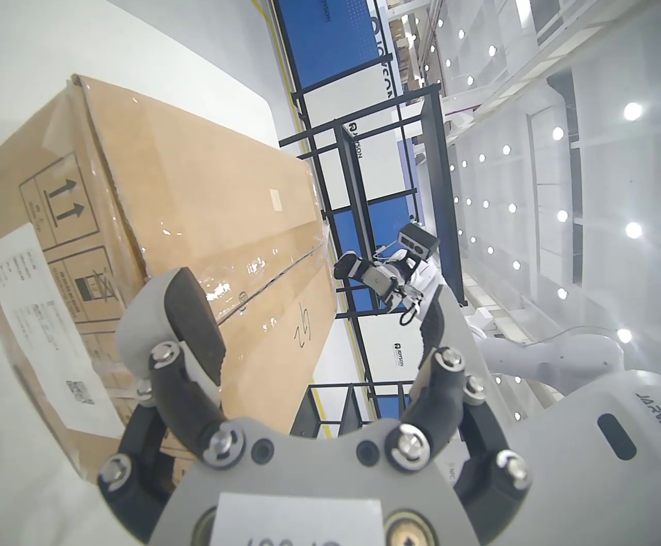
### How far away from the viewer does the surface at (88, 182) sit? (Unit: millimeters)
Around 87 mm

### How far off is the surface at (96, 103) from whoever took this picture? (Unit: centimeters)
Around 8.5 cm

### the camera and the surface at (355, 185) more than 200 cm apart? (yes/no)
No

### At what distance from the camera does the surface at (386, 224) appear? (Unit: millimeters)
Around 2907 mm

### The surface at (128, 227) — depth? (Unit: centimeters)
Around 9.4 cm

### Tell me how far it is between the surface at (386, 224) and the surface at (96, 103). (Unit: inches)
Around 118.8 in

